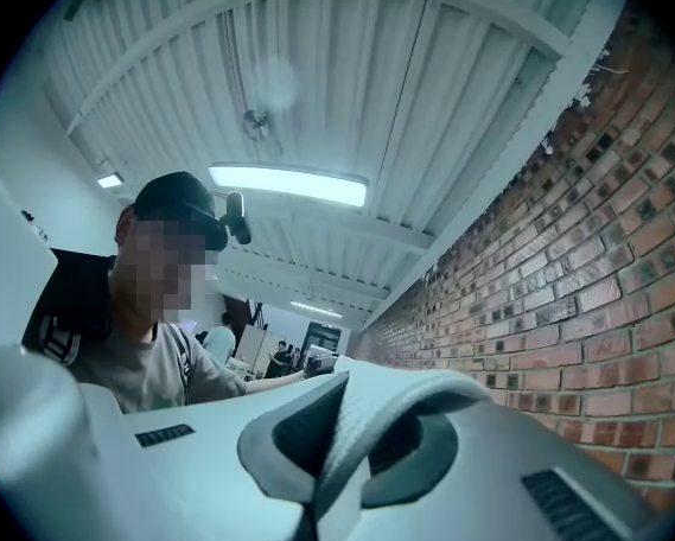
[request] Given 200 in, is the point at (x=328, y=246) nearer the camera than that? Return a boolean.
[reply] True
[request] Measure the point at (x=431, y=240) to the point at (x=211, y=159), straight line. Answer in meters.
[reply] It's about 2.301 m.
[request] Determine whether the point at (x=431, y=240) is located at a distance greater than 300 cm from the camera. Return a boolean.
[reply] False
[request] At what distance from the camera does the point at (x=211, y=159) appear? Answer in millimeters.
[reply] Roughly 1485 mm from the viewpoint.
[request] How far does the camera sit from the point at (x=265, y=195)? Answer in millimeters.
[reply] About 1780 mm from the camera.
